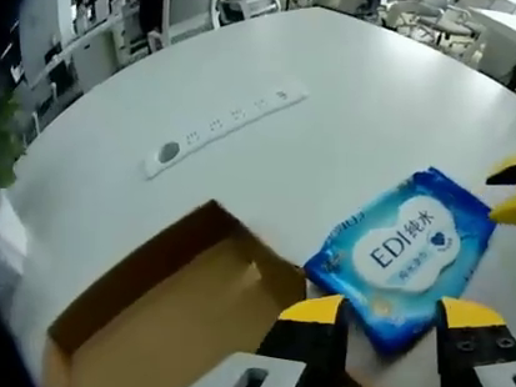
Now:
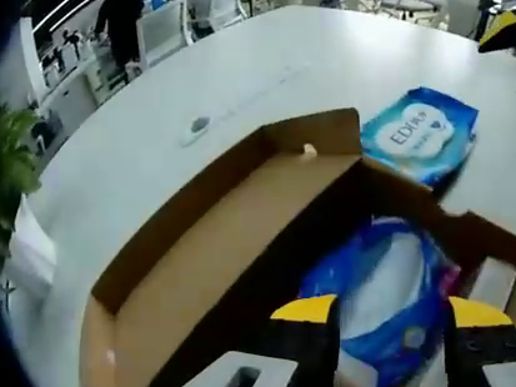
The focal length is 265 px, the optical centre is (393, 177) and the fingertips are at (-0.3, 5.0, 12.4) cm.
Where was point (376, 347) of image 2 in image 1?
out of view
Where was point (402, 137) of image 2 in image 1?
[388, 256]
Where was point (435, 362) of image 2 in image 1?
out of view
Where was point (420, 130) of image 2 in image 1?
[415, 246]
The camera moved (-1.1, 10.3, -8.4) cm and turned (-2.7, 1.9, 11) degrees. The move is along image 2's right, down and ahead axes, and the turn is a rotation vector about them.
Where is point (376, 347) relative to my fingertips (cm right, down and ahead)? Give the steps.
In image 1: out of view, so can't triangulate
Depth ≈ 14.8 cm
Right of the camera ≈ -1.1 cm
Down from the camera ≈ 11.2 cm
From the fingertips = (right, down, depth) - fingertips = (-1.1, 11.2, 14.8) - (-0.3, 5.0, 12.4) = (-0.8, 6.2, 2.4) cm
Between the fingers? no
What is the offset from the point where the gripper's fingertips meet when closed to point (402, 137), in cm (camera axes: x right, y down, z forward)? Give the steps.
In image 1: (388, 256)
Lens distortion: small
Without the rotation = (388, 256) rotated by (2.7, -1.9, -11) degrees = (393, 243)
Parallax in y = 243 - 137 = 106 px
Pixels from centre = 243 - 177 = 66 px
Depth = (focal length × move down - pixels from centre × move ahead) / parallax = (265 × 10.3 - 66 × (-8.4)) / 106 = (2729.5 - (-554.4)) / 106 = 3283.9 / 106 = 31.0 cm
Right of the camera = (x - centre x) × depth / focal length = (402 - 393) × 31.0 / 265 = 1.1 cm
Down from the camera = (y - centre y) × depth / focal length = (137 - 177) × 31.0 / 265 = -4.7 cm
From the fingertips = (right, down, depth) - fingertips = (1.1, -4.7, 31.0) - (-0.3, 5.0, 12.4) = (1.4, -9.7, 18.6) cm
Between the fingers? no
